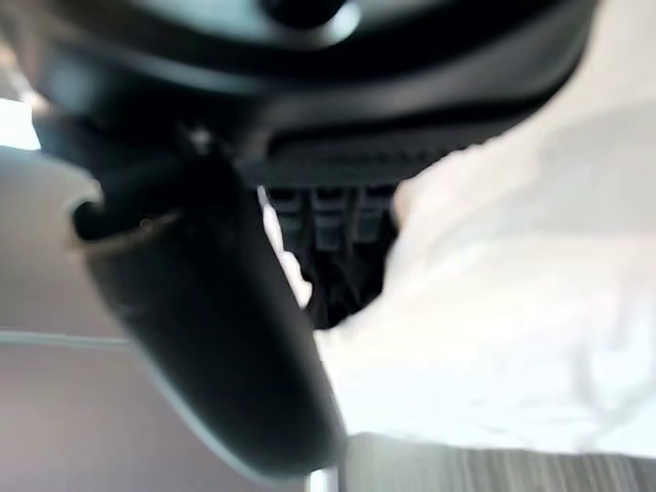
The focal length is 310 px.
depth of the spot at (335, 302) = 19.8cm.
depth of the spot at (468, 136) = 6.2cm.
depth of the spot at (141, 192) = 6.6cm.
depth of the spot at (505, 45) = 4.9cm.
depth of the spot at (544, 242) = 10.5cm.
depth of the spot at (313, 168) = 7.1cm.
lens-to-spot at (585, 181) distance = 9.8cm.
